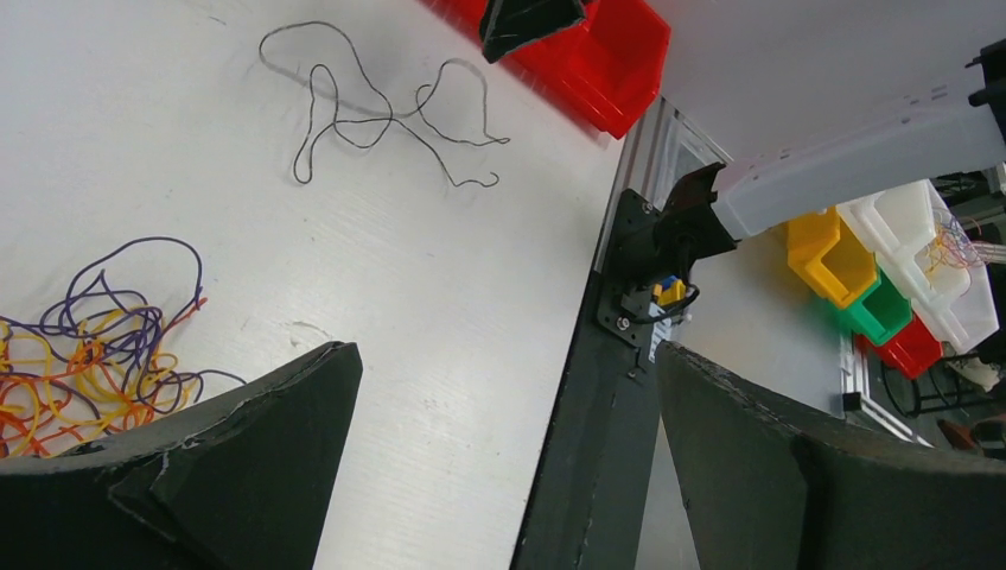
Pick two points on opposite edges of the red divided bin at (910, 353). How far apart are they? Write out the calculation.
Actual size ≈ 8.6 cm
Opposite edges: (885, 363), (925, 328)
Apparent size = √((925 - 885)² + (363 - 328)²) = 53 px
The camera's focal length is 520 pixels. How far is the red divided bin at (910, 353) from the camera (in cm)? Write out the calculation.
Distance = focal length · actual size / apparent size = 520 · 8.6 / 53 = 84.4 cm
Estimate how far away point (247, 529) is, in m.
0.09
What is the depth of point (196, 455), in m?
0.07
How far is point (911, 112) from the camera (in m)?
0.34
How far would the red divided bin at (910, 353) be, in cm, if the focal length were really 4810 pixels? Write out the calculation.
Distance = focal length · actual size / apparent size = 4810 · 8.6 / 53 = 780.5 cm
